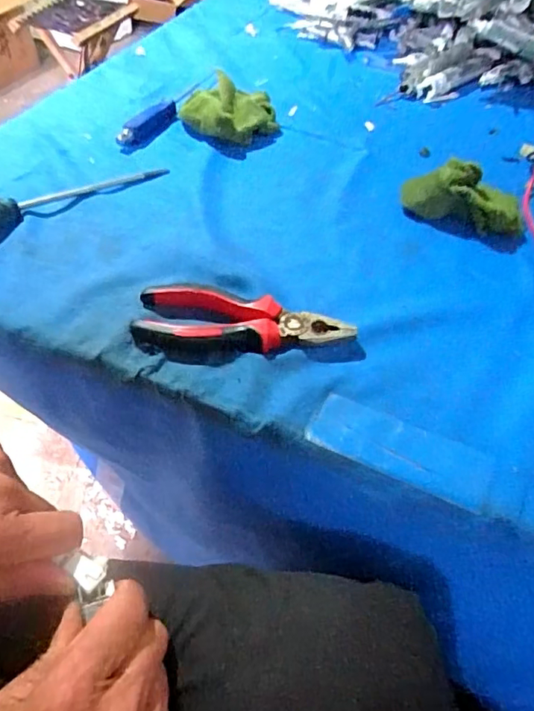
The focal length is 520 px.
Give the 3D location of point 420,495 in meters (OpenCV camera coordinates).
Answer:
(0.094, 0.086, 0.315)

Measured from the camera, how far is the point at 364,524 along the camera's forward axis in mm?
346

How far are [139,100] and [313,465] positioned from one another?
0.47 meters

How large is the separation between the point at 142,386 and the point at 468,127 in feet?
1.58

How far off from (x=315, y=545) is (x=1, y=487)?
21.7 centimetres

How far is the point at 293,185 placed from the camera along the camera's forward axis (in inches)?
19.73

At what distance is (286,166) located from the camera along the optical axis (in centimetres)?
52.1

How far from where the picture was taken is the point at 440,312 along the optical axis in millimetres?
406

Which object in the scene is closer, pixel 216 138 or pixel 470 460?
pixel 470 460

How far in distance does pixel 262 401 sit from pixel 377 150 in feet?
1.12

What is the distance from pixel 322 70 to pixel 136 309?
44.1 centimetres

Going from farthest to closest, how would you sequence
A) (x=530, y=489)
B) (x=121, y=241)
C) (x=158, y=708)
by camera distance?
1. (x=121, y=241)
2. (x=530, y=489)
3. (x=158, y=708)

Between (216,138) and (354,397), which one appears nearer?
(354,397)

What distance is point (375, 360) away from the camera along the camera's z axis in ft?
1.23

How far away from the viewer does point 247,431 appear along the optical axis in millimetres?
340

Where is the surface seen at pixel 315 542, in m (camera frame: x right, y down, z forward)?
(0.036, 0.136, 0.373)

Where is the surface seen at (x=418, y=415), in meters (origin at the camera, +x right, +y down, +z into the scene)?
(0.102, 0.040, 0.345)

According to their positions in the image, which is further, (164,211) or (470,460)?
(164,211)

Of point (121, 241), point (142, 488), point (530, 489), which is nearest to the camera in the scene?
point (530, 489)

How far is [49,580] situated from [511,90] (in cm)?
70.7

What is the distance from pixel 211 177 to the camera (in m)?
0.50

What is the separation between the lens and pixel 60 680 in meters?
0.23

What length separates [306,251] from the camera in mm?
446
